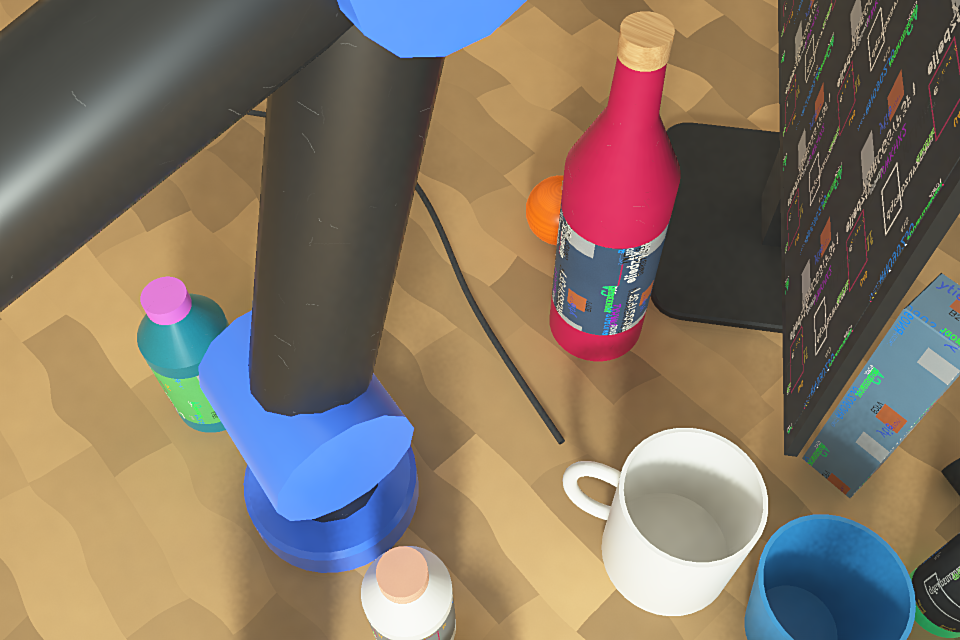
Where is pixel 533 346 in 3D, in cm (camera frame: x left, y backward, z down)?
(-4.3, -75.8, 2.2)

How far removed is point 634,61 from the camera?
519 mm

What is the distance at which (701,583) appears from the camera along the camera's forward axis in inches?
22.78

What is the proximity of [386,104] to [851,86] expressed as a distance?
0.310 m

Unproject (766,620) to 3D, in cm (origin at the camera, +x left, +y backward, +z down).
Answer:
(-17.1, -55.6, 17.9)

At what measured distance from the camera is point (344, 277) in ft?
1.449

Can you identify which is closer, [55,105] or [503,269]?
[55,105]

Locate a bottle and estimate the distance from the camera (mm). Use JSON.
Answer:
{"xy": [409, 596], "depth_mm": 531}

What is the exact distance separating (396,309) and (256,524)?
21.8 centimetres

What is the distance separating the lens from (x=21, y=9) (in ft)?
3.239

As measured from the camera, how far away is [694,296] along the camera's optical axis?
0.771 meters

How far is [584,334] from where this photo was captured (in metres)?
0.720

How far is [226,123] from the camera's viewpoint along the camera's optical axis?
0.336 m

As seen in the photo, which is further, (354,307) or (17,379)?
(17,379)

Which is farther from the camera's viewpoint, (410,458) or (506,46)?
(506,46)

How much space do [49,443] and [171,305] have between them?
0.640 feet

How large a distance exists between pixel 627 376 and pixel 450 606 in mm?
254

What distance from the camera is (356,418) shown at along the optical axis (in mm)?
522
